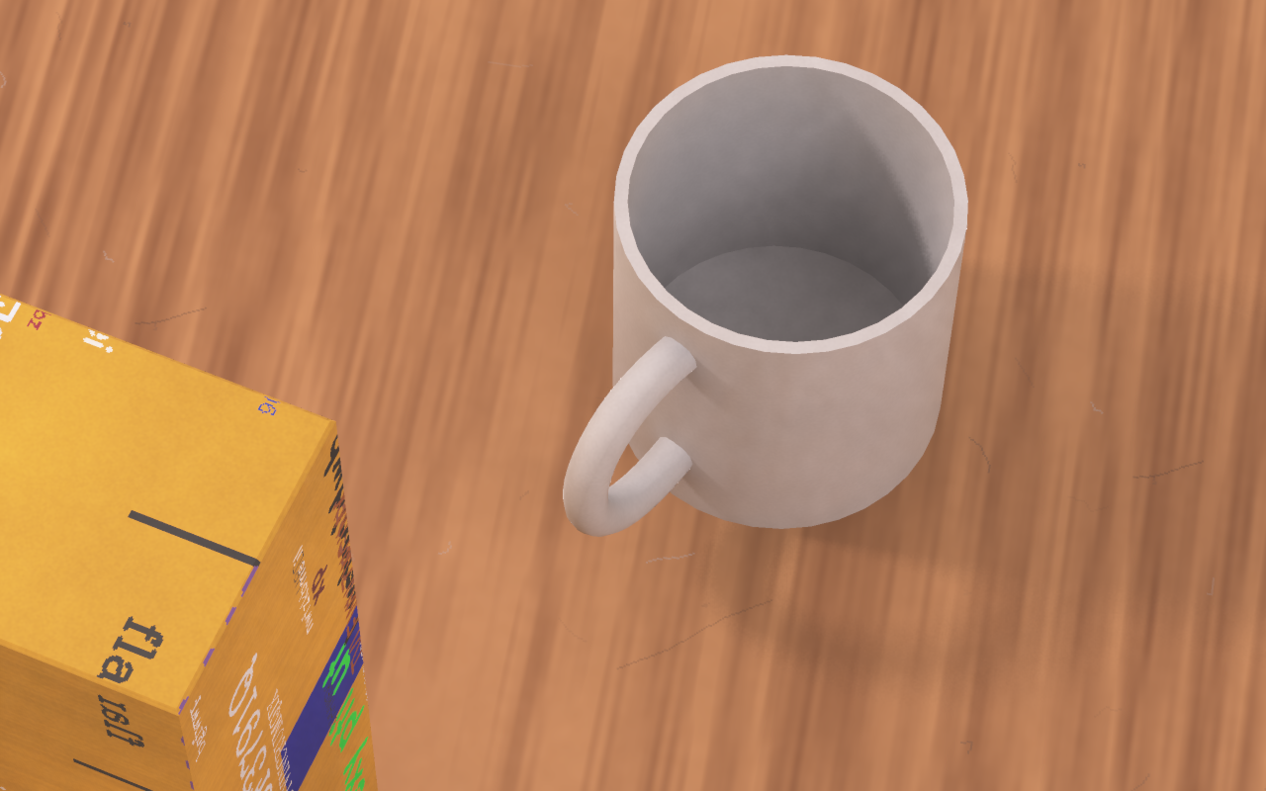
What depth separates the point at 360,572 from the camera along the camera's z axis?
3.078 feet

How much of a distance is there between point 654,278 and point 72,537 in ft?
0.668

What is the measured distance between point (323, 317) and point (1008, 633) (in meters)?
0.180

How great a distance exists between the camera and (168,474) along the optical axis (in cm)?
72.2

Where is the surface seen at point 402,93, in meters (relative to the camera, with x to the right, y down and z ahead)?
(-0.057, -0.074, 1.004)

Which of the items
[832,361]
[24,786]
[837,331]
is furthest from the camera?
[837,331]

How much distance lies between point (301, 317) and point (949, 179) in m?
0.168

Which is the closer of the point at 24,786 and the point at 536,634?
the point at 24,786

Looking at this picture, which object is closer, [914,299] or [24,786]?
[24,786]

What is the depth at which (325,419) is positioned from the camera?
0.728m

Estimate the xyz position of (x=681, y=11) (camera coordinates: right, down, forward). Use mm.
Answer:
(12, -96, 1017)

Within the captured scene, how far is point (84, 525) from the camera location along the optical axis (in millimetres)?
717

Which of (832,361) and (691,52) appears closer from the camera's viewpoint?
(832,361)

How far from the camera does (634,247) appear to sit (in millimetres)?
888

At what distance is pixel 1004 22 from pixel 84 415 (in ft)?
1.177

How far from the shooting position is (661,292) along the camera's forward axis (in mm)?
883

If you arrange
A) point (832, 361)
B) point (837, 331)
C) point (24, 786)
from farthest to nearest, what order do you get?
point (837, 331), point (832, 361), point (24, 786)

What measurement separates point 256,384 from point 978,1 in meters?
0.208

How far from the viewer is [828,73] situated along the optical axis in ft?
2.994

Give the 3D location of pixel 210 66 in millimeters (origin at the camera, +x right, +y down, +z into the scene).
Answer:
(-105, -81, 1008)

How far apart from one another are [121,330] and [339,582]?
21.4 centimetres

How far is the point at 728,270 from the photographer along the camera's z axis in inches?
38.37

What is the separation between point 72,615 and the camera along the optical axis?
708 millimetres
